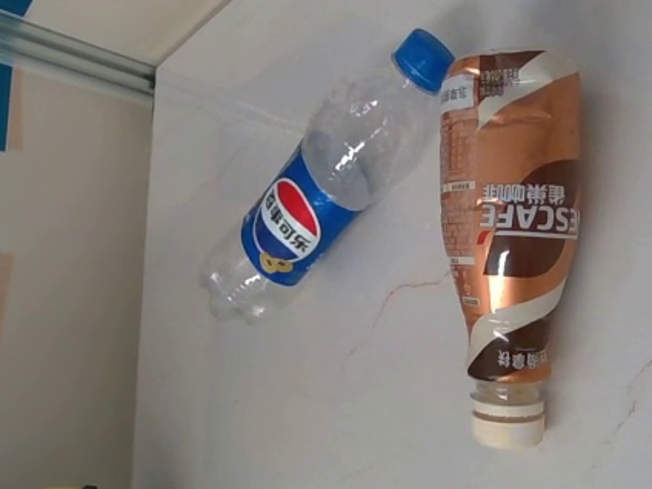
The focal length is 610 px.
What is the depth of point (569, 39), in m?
0.283
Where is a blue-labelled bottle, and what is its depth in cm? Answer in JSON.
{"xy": [369, 129], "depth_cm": 33.1}
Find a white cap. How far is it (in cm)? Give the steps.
Pixel: (503, 425)
Opposite edges: (472, 422), (543, 426)
Size in the image = sqrt((543 - 472)^2 + (426 - 422)^2) = 71 px
True size ≈ 3.0 cm
Depth = focal length * true size / size in the image = 610 * 3.0 / 71 = 25.8 cm
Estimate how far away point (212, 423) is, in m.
0.514
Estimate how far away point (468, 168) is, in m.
0.245
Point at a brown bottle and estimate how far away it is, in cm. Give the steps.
Pixel: (509, 103)
Opposite edges: (511, 51), (511, 446)
Size in the image = 446 - 51 = 395 px
True size ≈ 16.2 cm
Depth = focal length * true size / size in the image = 610 * 16.2 / 395 = 25.0 cm
